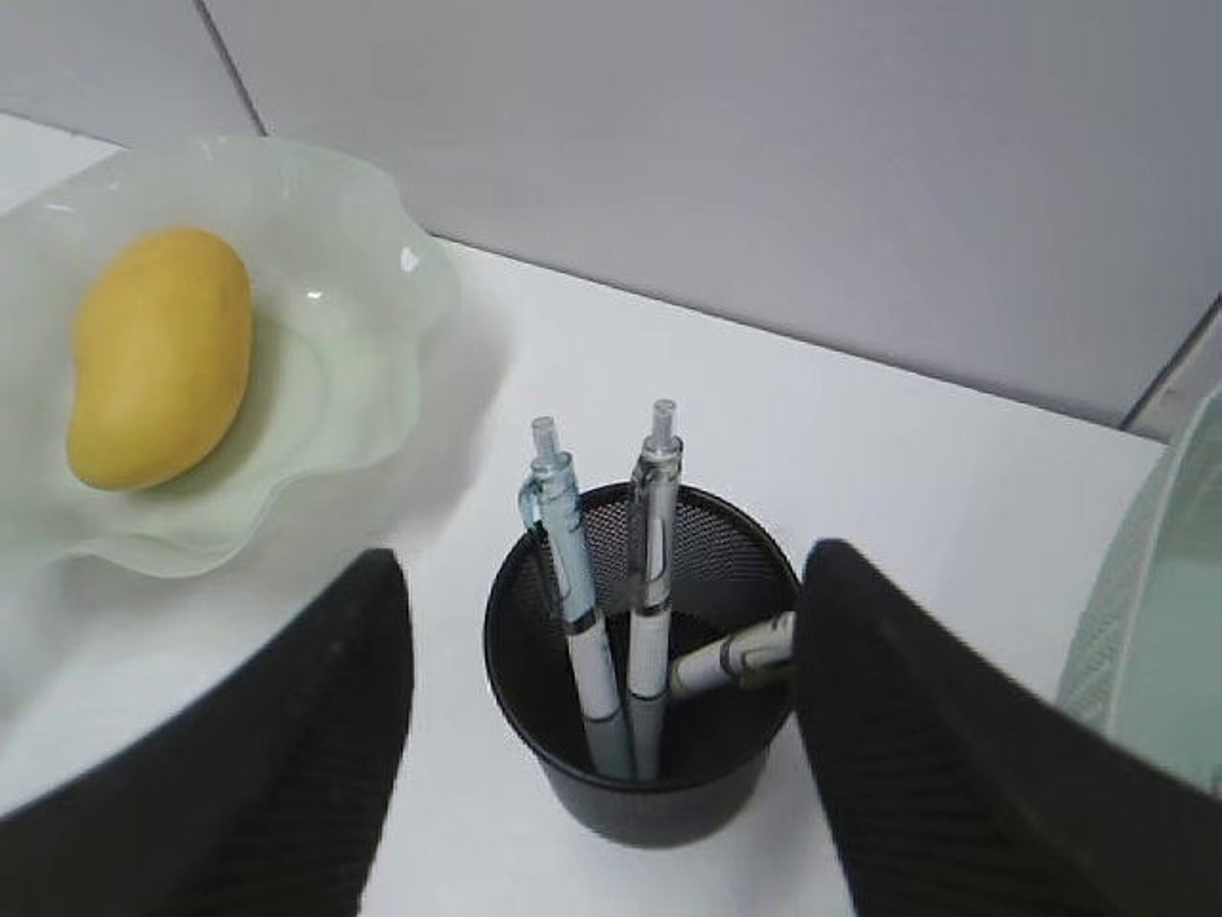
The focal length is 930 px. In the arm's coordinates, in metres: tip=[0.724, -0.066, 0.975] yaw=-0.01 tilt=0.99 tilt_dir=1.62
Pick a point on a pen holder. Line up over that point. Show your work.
Pen holder: pixel (736, 581)
Where the gripper would land: (648, 806)
Gap right in the image ≈ 0.026 m
Gap up in the image ≈ 0.060 m
Image right, in the arm's axes = (cos(yaw), sin(yaw)) = (cos(-0.01), sin(-0.01)) = (1.000, -0.010)
Image up, in the arm's axes = (-sin(yaw), cos(yaw)) = (0.010, 1.000)
Move = gap right · image right + gap up · image up = 0.026 · (1.000, -0.010) + 0.060 · (0.010, 1.000) = (0.027, 0.060) m
New position = tip + move = (0.724, -0.066) + (0.027, 0.060) = (0.751, -0.006) m
Distance to move = √(0.027² + 0.060²) = 0.066 m
Lined up before the move (within 0.02 m)? 0.066 ≥ 0.02, so no
